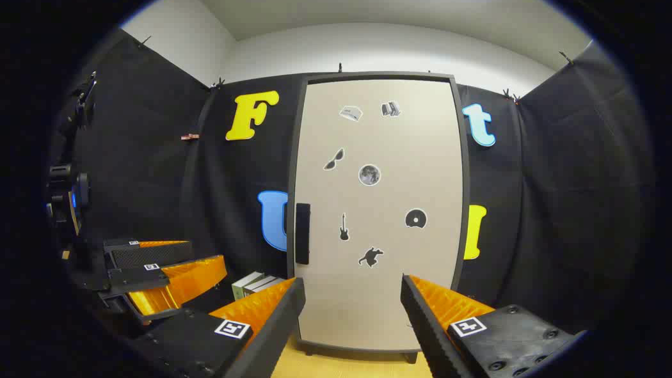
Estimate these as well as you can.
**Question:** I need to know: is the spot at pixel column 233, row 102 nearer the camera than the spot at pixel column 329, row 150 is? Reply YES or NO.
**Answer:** NO

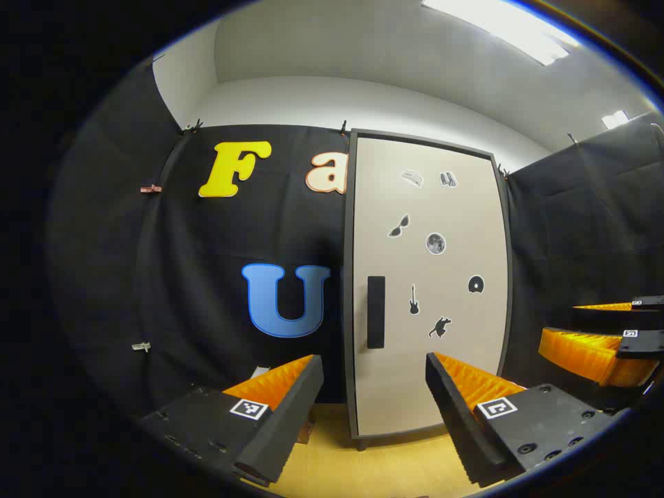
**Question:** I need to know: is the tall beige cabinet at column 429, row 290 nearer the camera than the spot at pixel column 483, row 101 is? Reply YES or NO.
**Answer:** YES

